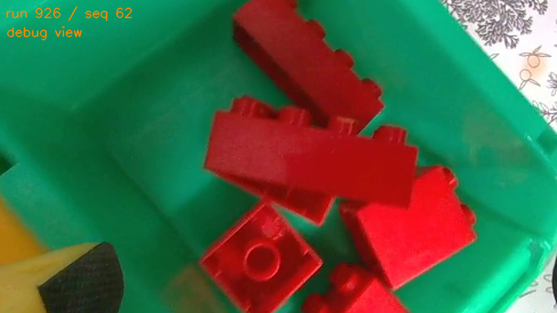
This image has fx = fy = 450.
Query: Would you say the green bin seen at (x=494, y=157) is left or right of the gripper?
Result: right
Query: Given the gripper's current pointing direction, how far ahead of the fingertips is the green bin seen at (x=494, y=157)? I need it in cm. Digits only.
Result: 5.5
